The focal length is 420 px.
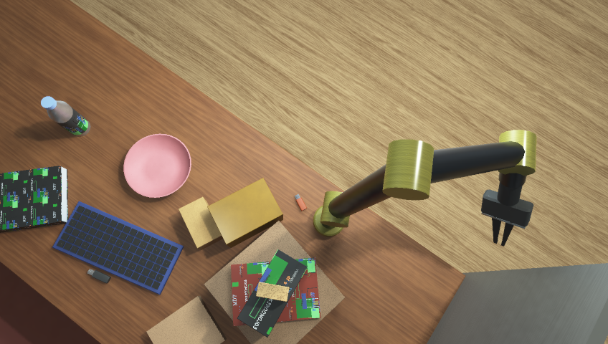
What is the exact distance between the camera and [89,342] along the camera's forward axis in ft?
4.96

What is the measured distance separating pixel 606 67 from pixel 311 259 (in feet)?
7.15

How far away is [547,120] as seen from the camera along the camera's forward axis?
2.15 m

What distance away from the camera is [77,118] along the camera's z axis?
1.08m

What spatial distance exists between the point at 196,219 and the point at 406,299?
0.58m

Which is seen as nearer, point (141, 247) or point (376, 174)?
point (376, 174)

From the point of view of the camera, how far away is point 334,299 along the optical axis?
0.99 meters

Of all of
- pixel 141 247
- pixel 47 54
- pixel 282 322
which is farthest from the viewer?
pixel 47 54

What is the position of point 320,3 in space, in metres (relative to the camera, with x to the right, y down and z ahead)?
(0.092, -0.914, 2.270)

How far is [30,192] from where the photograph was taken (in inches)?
42.12

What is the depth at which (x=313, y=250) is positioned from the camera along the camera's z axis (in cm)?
109.6

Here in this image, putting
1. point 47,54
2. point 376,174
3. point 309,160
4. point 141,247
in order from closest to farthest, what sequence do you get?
point 376,174, point 141,247, point 47,54, point 309,160

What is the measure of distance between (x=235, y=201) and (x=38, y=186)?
1.702 ft

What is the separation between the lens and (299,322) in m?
0.97

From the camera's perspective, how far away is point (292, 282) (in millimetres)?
891

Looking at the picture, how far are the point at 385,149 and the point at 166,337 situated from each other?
54.89 inches

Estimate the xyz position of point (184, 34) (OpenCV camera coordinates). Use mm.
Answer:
(-624, -722, 2184)

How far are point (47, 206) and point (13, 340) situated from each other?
0.45 meters

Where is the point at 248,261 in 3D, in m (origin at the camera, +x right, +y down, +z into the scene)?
(-0.134, 0.215, 1.006)

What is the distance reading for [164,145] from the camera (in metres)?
1.14

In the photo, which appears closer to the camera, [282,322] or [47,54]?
[282,322]

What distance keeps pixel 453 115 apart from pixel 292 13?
3.310 feet

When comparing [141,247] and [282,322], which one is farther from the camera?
[141,247]
